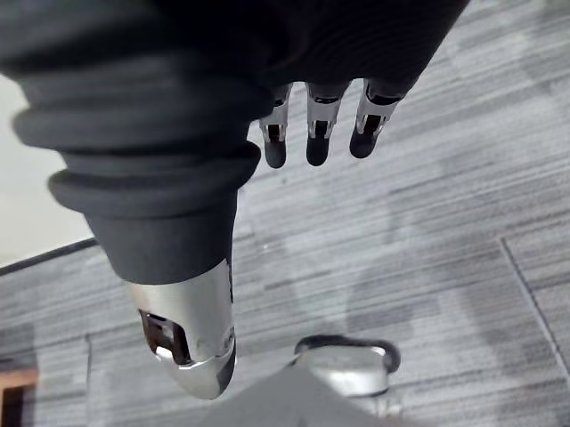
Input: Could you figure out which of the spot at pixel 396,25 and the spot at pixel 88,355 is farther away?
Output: spot at pixel 88,355
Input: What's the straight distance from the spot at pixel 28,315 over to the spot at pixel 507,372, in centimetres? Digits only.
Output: 113.9
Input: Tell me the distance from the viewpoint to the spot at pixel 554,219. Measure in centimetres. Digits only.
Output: 49.8
